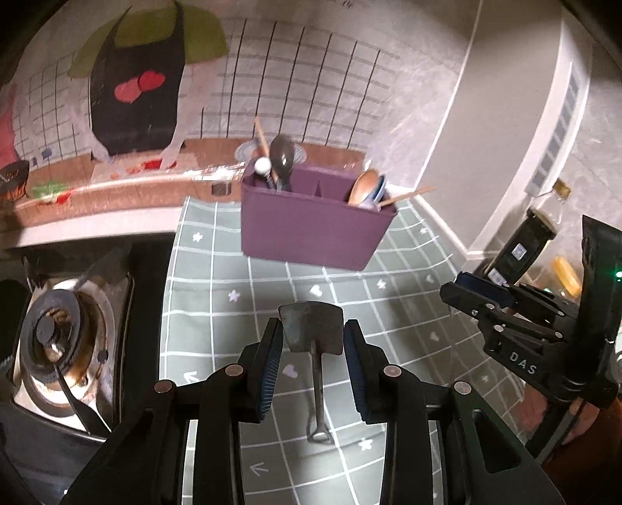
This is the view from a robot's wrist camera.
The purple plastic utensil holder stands 10 cm high.
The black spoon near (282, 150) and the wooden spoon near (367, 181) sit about 12 cm from each other.
